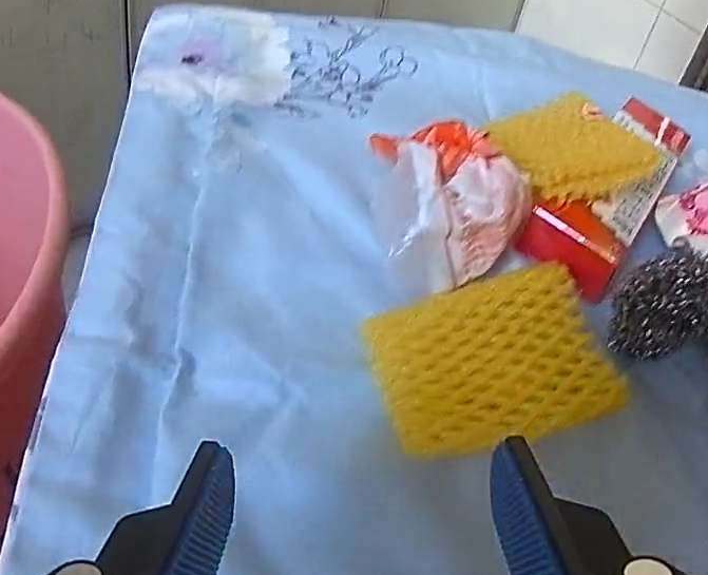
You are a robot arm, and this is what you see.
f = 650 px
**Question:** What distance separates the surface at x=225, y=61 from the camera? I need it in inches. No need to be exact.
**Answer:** 12 inches.

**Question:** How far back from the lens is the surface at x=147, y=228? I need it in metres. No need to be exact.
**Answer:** Close to 0.22 metres.

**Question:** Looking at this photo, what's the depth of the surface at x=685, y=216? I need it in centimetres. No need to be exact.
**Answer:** Looks like 26 centimetres.

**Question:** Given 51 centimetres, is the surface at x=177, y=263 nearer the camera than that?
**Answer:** Yes.

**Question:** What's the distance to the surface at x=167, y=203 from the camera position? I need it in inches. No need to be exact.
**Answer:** About 9 inches from the camera.

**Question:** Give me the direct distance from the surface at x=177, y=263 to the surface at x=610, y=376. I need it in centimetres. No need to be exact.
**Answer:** Estimated: 15 centimetres.

